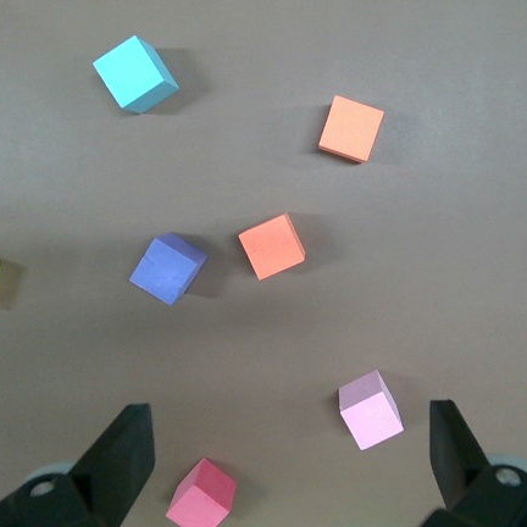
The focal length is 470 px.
Panning which way, right or left, would be sensible if you want the pink block near 367,408 centred in the shot?
right
Suppose the image is cut down the middle and the two halves trade places. Would the purple block near 170,264 then sit in the left-hand half?
no
Which half of the picture would contain the pink block near 367,408, left or right, after a flip that keeps the top and bottom edges where they are?
left
Always grabbing the rightmost remaining item in view, which of the orange block near 273,247 or the purple block near 170,264 gets picked second?
the purple block
After rotating the image 180 degrees, would the purple block near 170,264 be shown lower than the pink block near 367,408?
yes
